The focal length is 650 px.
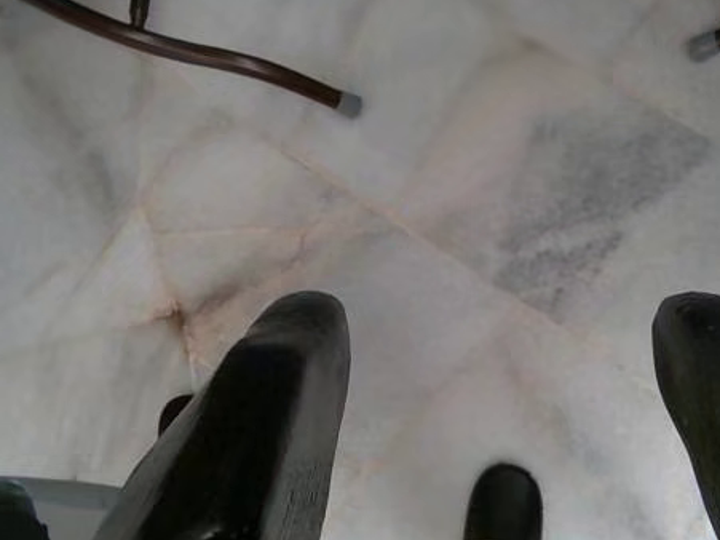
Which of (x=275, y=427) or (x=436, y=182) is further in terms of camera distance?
(x=436, y=182)

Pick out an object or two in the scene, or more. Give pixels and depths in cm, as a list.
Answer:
- pale marble floor (538,131): 67.9 cm

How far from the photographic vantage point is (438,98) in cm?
71.2

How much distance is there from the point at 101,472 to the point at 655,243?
2.079 feet

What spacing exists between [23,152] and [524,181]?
2.049ft

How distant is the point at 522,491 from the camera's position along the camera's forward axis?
1.985 ft

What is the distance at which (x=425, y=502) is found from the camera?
63.6 centimetres

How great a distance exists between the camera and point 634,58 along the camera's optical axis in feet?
2.202

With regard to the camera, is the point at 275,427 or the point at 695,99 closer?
the point at 275,427

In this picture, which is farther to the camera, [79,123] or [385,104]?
[79,123]

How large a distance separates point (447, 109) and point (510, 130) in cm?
7.3

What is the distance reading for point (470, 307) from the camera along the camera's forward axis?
26.03 inches

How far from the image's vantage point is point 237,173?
0.750 meters

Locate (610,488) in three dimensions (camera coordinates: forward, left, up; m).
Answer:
(0.601, -0.241, -0.210)

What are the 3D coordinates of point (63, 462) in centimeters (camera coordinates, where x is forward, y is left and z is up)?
(73.0, 32.4, -21.1)

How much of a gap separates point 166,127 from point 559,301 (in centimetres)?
49.9

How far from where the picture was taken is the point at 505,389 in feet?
2.094

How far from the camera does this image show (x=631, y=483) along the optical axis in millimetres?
597
